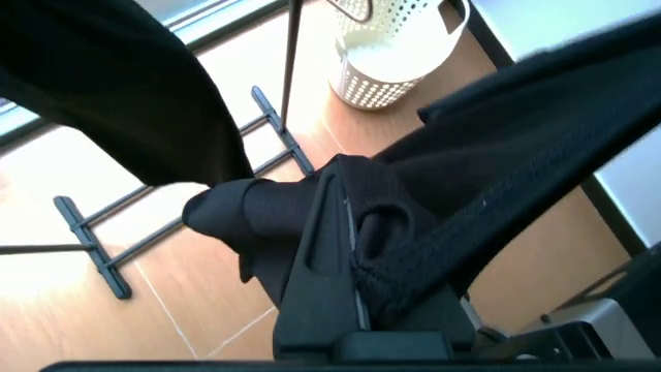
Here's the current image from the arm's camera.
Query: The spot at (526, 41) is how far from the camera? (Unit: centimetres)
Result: about 134.0 cm
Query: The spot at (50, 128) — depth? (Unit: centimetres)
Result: about 112.1 cm
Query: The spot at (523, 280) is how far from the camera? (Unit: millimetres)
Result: about 1348 mm
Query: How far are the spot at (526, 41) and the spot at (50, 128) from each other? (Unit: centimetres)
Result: about 178.6 cm
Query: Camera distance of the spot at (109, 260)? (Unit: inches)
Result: about 42.9 in
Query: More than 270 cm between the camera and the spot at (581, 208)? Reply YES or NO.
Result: NO
